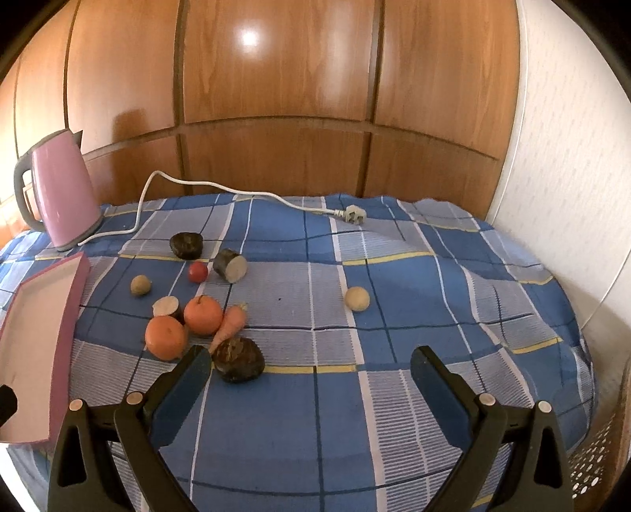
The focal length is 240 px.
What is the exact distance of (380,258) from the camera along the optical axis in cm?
31.9

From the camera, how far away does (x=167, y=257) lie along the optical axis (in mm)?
310

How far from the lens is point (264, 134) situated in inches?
16.33

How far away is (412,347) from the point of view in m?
0.226

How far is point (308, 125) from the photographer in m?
0.409

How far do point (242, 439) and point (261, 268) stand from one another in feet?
0.684

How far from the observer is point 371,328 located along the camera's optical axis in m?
0.243

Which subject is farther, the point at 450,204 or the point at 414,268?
the point at 450,204

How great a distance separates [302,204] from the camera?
1.467 ft

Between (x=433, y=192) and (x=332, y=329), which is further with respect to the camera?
(x=433, y=192)

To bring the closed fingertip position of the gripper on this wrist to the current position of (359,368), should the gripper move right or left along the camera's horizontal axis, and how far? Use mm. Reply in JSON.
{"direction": "right", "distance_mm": 43}

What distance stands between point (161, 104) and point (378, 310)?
55.2 cm

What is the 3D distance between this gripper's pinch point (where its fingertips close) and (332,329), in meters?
0.115

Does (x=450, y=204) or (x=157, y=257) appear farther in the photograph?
(x=450, y=204)

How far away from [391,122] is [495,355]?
1.479 feet

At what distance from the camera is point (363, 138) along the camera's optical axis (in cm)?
42.8

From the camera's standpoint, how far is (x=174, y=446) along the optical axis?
0.429 ft

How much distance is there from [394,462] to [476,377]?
131 mm

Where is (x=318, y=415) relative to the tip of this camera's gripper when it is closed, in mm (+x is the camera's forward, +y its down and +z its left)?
(41, 76, -5)

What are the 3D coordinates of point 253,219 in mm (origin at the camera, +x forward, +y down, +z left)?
(385, -91, 93)

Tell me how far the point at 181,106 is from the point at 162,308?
415 mm

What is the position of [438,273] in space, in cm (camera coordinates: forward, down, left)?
(28.9, -0.3, -17.0)

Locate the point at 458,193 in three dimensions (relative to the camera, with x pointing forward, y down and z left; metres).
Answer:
(0.504, -0.205, -0.374)

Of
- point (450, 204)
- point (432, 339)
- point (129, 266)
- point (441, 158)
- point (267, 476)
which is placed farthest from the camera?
point (450, 204)

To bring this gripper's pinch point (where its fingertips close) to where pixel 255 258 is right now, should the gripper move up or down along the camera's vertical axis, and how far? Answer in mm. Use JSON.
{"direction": "up", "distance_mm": 58}

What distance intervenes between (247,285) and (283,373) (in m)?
0.123

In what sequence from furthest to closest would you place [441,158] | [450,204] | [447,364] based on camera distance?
[450,204] > [441,158] > [447,364]
